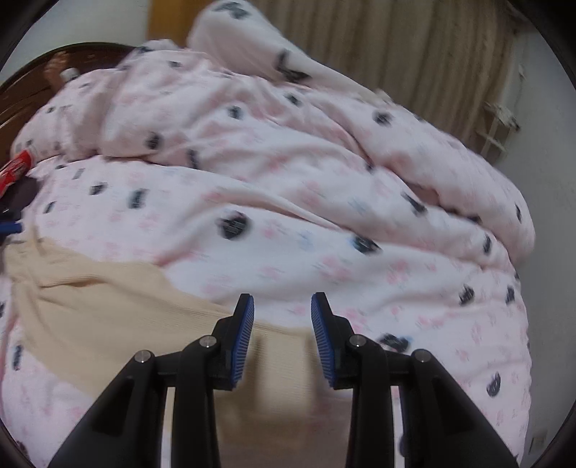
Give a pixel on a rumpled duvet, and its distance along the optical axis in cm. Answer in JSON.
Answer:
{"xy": [288, 143], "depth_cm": 23.9}

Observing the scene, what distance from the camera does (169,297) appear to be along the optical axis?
0.567 ft

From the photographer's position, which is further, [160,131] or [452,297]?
[160,131]

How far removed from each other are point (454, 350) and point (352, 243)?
159mm

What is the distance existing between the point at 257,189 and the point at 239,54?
555mm

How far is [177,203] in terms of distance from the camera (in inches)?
9.14

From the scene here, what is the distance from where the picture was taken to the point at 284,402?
0.429 feet

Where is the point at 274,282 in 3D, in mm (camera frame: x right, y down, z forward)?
(-6, 35, 191)

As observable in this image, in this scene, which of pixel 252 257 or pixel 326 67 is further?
pixel 326 67

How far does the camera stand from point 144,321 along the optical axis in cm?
15.7

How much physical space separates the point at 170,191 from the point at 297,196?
0.15 meters

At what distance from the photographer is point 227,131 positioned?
0.881 ft

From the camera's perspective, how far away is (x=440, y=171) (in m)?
0.23

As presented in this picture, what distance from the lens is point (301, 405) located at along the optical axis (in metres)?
0.13

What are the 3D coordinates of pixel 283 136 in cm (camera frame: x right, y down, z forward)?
(0.2, -12.5, 24.1)

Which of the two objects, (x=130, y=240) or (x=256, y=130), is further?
(x=256, y=130)

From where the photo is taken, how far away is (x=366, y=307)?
190 mm

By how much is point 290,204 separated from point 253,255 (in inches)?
2.57
